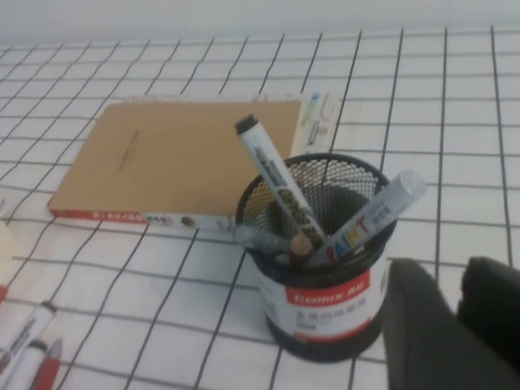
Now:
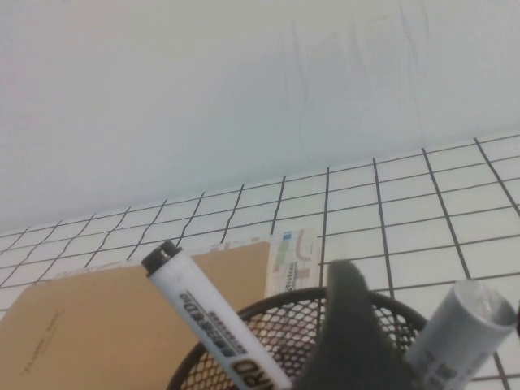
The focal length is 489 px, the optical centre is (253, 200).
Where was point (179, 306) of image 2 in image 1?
[253, 155]
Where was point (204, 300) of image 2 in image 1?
[268, 153]
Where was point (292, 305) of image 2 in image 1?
[315, 161]
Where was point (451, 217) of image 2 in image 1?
[446, 100]
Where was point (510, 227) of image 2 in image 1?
[487, 117]
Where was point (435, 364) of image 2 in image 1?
[383, 206]
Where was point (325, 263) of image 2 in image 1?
[340, 124]
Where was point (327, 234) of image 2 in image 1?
[347, 99]
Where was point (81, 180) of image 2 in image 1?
[140, 9]
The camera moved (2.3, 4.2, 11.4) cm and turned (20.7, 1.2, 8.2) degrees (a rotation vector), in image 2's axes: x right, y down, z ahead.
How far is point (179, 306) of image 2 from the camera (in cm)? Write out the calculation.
Match in image 1: (253, 155)
Lens distortion: small
Corrected for the turn = (253, 155) rotated by (-20.7, -1.2, -8.2) degrees = (249, 336)
Parallax in x = 249 - 179 = 70 px
Pixels from centre = 249 - 253 = -4 px
Depth = (focal length * move right - pixels from centre * move ahead) / parallax = (489 * 2.3 - (-4) * 11.4) / 70 = (1124.7 - (-45.6)) / 70 = 1170.3 / 70 = 16.7 cm
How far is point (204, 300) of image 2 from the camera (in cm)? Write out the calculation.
Match in image 1: (268, 153)
Lens distortion: small
Corrected for the turn = (268, 153) rotated by (-20.7, -1.2, -8.2) degrees = (264, 331)
Parallax in x = 264 - 204 = 60 px
Pixels from centre = 264 - 253 = 11 px
Depth = (focal length * move right - pixels from centre * move ahead) / parallax = (489 * 2.3 - 11 * 11.4) / 60 = (1124.7 - 125.4) / 60 = 999.3 / 60 = 16.7 cm
